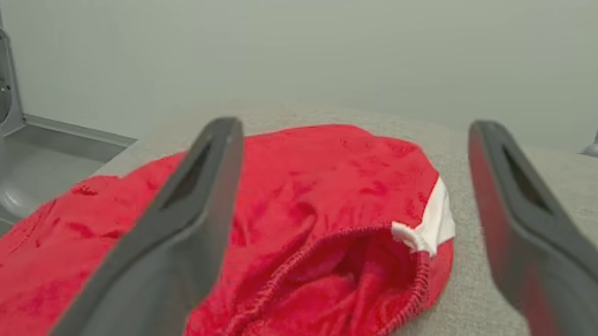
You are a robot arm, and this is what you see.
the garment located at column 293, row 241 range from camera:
298 mm
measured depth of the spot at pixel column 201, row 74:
904 mm
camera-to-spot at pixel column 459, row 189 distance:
392 mm
